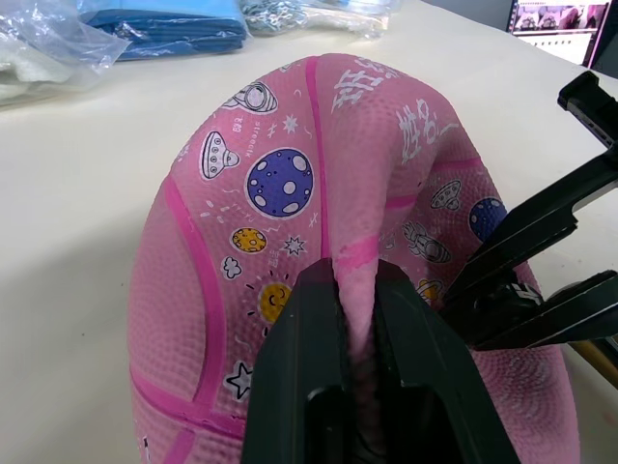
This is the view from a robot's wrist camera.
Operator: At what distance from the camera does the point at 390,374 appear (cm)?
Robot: 6.0 cm
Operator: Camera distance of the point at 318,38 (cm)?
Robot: 51.2 cm
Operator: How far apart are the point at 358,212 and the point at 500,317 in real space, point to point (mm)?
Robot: 84 mm
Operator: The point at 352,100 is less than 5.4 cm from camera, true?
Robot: no
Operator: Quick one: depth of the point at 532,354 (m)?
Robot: 0.124 m
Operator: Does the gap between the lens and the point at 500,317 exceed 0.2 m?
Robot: no
